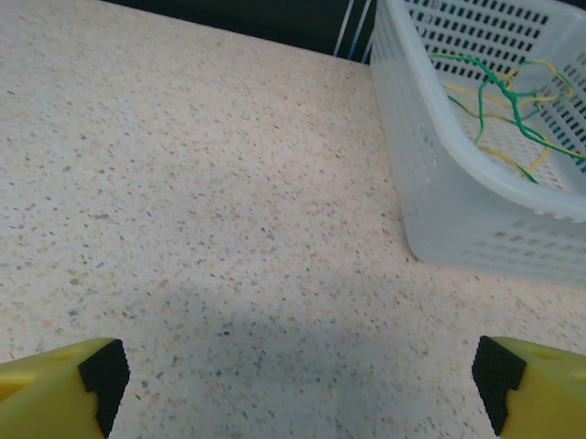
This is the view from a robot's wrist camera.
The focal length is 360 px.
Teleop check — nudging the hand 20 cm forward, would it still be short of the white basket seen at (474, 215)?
nope

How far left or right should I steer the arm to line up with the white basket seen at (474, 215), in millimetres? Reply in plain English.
The off-center distance of the white basket seen at (474, 215) from the gripper centerline is 86 mm right.

